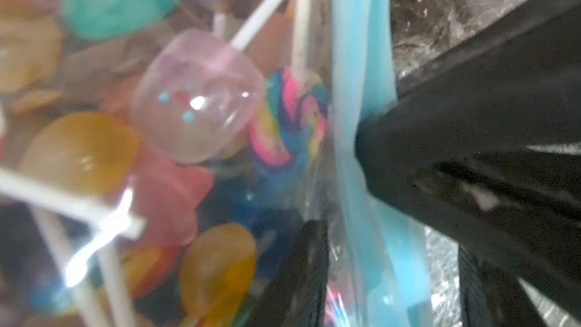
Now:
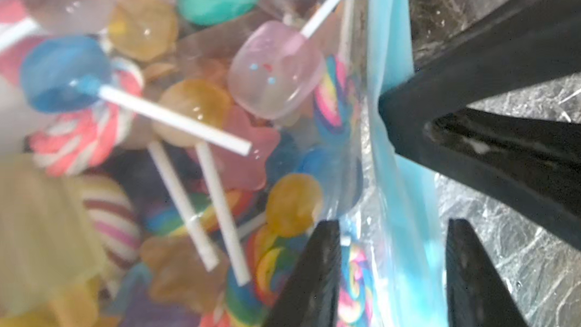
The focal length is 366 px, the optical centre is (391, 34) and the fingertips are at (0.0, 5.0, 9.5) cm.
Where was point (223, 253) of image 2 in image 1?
out of view
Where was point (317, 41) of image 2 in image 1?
[254, 55]
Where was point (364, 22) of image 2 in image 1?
[327, 15]
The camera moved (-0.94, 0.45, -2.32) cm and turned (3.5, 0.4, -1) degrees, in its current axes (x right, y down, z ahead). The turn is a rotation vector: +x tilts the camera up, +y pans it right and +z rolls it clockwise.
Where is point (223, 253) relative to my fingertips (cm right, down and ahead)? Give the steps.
Match in image 1: out of view, so can't triangulate
Depth by eye ≈ 8.3 cm
Right of the camera ≈ -3.8 cm
Down from the camera ≈ 4.7 cm
From the fingertips = (right, down, depth) - fingertips = (-3.8, 4.7, 8.3) - (0.0, 5.0, 9.5) = (-3.8, -0.3, -1.2) cm
Is that point where the fingertips would close? maybe
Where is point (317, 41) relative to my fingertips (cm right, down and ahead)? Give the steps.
Match in image 1: (254, 55)
Lens distortion: small
Corrected for the turn = (254, 55) rotated by (-3.5, -0.4, 1) degrees = (250, 75)
Disparity in x = 250 - 317 = -67 px
Pixels from centre = 250 - 391 = -141 px
Depth = (focal length × move right - pixels from centre × move ahead) / disparity = (366 × (-0.94) - (-141) × (-2.32)) / (-67) = (-344.04 - 327.12) / (-67) = -671.16 / (-67) = 10.0 cm
Right of the camera = (x - centre x) × depth / focal length = (317 - 391) × 10.0 / 366 = -2.0 cm
Down from the camera = (y - centre y) × depth / focal length = (41 - 34) × 10.0 / 366 = 0.2 cm
From the fingertips = (right, down, depth) - fingertips = (-2.0, 0.2, 10.0) - (0.0, 5.0, 9.5) = (-2.0, -4.8, 0.5) cm
Is that point where the fingertips would close? no
